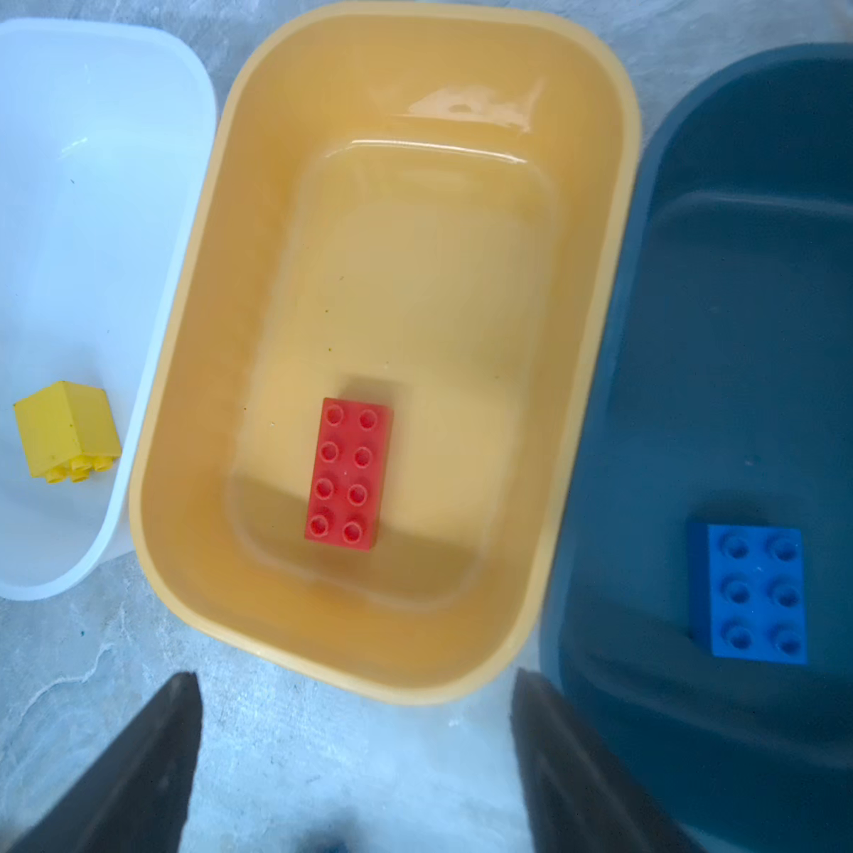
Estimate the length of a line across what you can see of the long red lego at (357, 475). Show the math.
Actual span ~ 3.3 cm
Opposite edges: (313, 469), (383, 479)
Apparent span = sqrt((383 - 313)**2 + (479 - 469)**2) = 71 px
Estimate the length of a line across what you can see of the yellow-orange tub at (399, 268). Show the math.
Actual span ~ 16.2 cm
Opposite edges: (178, 293), (589, 384)
Apparent span = sqrt((589 - 178)**2 + (384 - 293)**2) = 421 px
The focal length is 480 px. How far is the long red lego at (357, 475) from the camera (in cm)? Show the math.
Depth = focal length * actual span / apparent span = 480 * 3.3 / 71 = 22.3 cm
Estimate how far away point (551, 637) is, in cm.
15.8
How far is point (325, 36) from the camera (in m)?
0.201
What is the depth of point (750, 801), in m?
0.166
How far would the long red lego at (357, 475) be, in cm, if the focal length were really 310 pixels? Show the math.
Depth = focal length * actual span / apparent span = 310 * 3.3 / 71 = 14.4 cm
